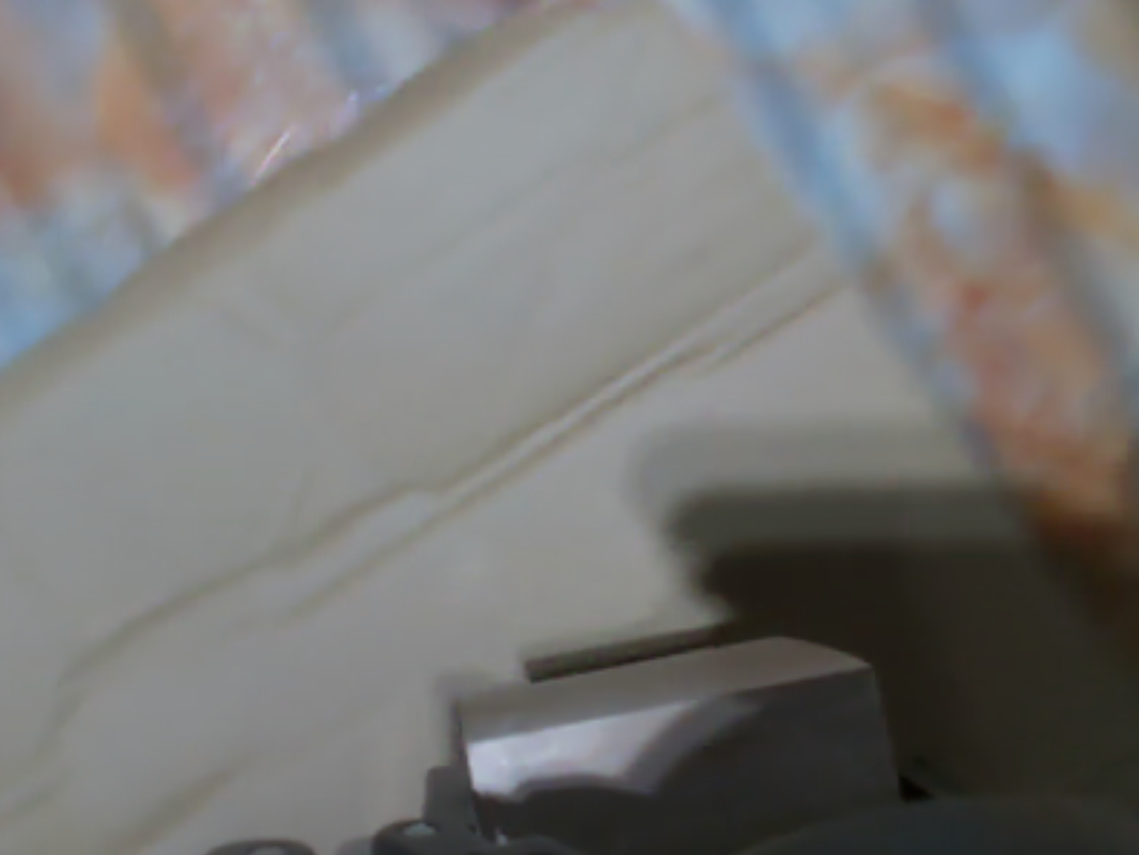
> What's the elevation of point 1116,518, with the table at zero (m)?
0.00 m
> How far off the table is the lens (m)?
0.34 m
